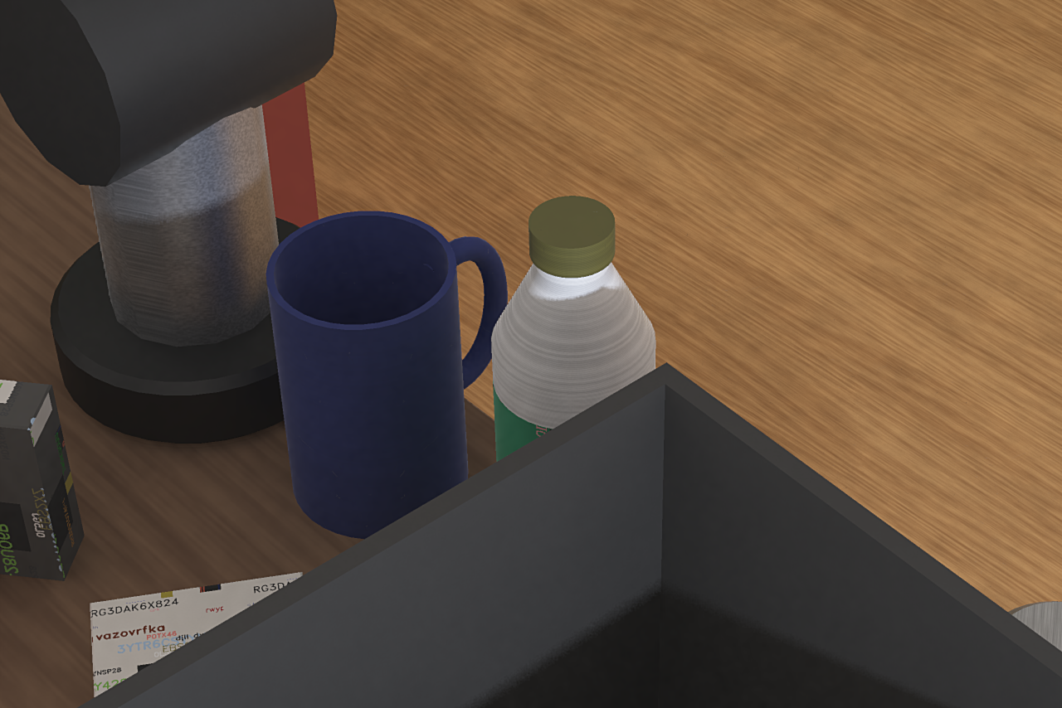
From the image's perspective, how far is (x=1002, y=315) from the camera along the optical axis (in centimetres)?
213.7

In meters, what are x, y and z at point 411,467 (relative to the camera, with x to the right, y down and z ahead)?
(-0.047, 0.045, 0.900)

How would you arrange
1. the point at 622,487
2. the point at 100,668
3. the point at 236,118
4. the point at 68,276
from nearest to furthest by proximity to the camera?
the point at 622,487
the point at 100,668
the point at 236,118
the point at 68,276

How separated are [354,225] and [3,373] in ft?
0.654

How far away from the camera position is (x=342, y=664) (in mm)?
694

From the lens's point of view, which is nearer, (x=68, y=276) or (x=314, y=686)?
(x=314, y=686)

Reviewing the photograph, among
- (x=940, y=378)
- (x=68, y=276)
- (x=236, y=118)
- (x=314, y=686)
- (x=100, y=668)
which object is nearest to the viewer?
(x=314, y=686)

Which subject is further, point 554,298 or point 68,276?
point 68,276

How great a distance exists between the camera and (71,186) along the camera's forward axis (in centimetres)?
110.6

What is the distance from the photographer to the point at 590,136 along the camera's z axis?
237.0cm

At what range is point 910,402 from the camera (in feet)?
6.720

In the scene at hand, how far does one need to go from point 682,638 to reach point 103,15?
0.309 m

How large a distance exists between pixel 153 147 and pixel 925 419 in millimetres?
1271

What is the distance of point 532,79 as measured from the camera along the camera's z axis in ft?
8.044

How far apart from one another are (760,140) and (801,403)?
40.5 centimetres

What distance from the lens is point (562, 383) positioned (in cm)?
80.0

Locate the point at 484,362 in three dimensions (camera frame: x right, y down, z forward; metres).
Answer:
(-0.019, 0.004, 0.954)

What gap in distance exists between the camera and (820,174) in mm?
2310

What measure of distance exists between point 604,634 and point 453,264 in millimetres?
169

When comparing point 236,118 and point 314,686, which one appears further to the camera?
point 236,118

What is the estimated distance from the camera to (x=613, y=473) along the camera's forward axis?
73.9cm

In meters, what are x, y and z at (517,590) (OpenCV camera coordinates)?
(-0.004, 0.077, 0.737)

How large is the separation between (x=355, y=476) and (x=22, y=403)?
13.1cm
